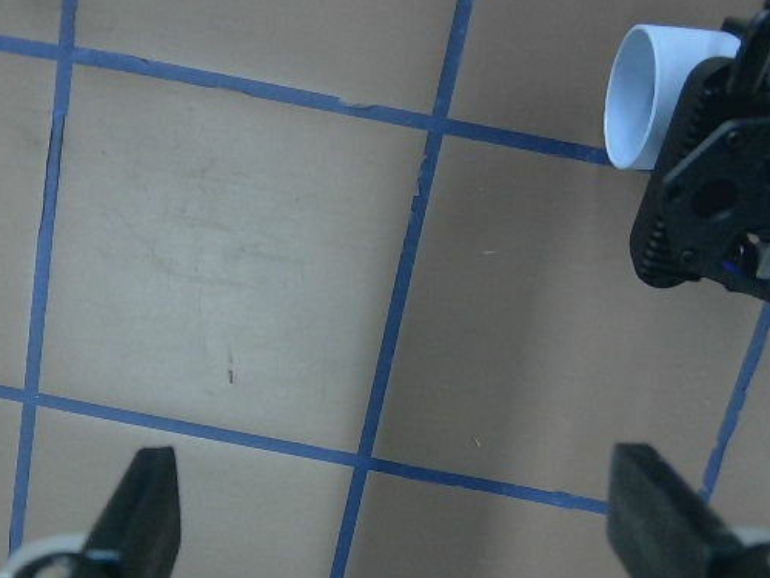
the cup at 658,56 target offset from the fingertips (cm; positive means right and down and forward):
[+14.0, -10.8, +22.4]
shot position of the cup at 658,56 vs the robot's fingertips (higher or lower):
higher
